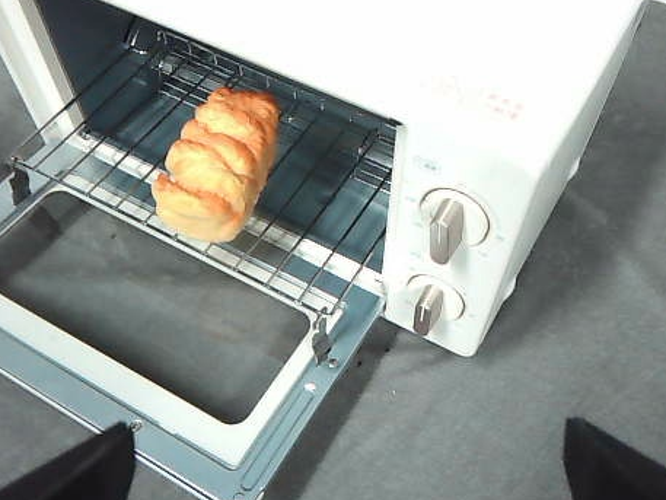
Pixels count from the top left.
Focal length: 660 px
How far off is point [381, 405] from whoever took this picture? Reply in plain English.
The distance from the camera to point [381, 405] comes out to 16.9 inches.
Point [321, 64] vs point [653, 480]: how much deeper into the scene is the first? Reply in plain English.
Point [321, 64] is farther from the camera than point [653, 480] by 8.6 inches.
Please determine whether point [660, 76] is closer to the camera than point [464, 474]. (yes/no)
no
Distance of point [117, 306] from the lens? Reply in plain English.
The depth of point [117, 306] is 18.7 inches.
Compute the depth of point [602, 147] in camera coordinates. Reply in plain English.
The range from the camera to point [602, 147] is 22.4 inches.
Roughly how far is point [660, 76] from point [381, 405] in the actual scene? Reply in plain English.
Between point [660, 76] and point [381, 405], the distance is 17.0 inches.
Measure how far point [602, 147] and point [464, 474] are from each other. Reply in plain English.
Going straight from point [602, 147] to point [464, 474] covers 12.6 inches.
